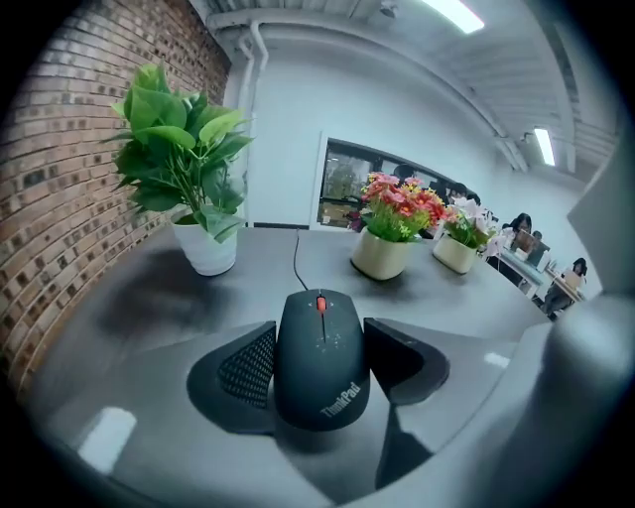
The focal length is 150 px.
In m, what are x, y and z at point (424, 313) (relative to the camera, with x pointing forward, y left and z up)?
(0.232, -0.192, -0.111)

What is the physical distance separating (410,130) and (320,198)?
5.629ft

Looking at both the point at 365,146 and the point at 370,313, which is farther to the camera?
the point at 365,146

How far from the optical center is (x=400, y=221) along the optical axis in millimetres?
247

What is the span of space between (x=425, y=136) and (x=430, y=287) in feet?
8.889

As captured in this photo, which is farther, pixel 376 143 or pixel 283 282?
pixel 376 143

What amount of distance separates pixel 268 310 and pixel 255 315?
0.019 m

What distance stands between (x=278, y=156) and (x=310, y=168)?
41.3 centimetres

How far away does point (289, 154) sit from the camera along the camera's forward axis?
1.591 meters

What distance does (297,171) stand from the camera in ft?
5.611

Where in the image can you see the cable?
[295, 262]

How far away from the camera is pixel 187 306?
162mm

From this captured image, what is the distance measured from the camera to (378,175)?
0.258 metres

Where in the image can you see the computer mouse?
[322,378]

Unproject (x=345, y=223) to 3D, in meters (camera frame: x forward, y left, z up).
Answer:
(2.330, -0.416, 0.457)

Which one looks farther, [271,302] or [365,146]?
[365,146]

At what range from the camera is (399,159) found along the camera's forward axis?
1889mm

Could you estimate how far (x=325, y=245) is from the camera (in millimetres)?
393

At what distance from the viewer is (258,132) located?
54.71 inches
